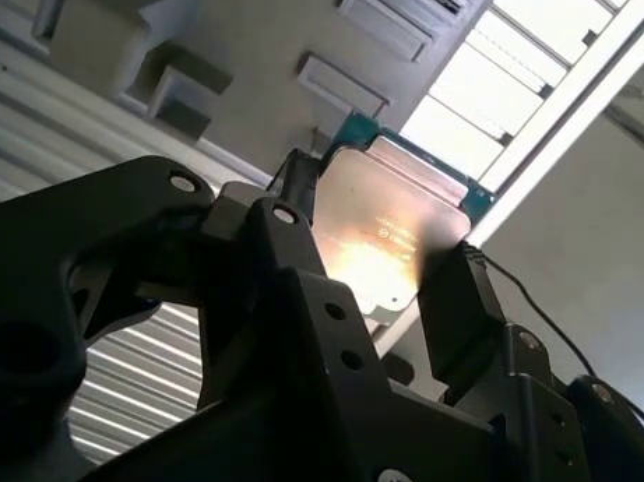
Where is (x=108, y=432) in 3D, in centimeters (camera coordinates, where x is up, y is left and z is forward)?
(-18.5, 20.5, 54.7)

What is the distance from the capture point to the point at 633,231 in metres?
1.319

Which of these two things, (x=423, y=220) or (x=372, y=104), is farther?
(x=372, y=104)

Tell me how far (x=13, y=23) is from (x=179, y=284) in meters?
0.324

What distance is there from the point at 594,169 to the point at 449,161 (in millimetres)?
1027

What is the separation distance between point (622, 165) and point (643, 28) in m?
1.038

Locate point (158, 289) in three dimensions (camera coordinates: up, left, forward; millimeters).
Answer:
(-9, 29, 103)

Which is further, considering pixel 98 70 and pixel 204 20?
pixel 204 20

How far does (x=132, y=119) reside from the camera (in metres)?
0.377

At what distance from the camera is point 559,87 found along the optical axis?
0.346m

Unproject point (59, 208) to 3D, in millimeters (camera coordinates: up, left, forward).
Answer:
(5, 39, 86)

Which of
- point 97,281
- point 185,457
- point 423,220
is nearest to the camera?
point 185,457

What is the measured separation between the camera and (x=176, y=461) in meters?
0.064

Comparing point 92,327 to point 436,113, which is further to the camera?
point 436,113

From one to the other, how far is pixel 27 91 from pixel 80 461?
368 mm

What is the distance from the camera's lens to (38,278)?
73mm

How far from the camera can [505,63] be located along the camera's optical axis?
1.122ft

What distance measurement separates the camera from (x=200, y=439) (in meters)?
0.068

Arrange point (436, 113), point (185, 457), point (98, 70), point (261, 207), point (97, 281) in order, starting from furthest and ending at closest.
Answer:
1. point (436, 113)
2. point (98, 70)
3. point (261, 207)
4. point (97, 281)
5. point (185, 457)

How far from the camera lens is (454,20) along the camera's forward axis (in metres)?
0.303

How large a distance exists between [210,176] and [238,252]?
0.302 meters

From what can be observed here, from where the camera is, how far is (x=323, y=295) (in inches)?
3.47

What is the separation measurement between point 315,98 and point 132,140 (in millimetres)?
130
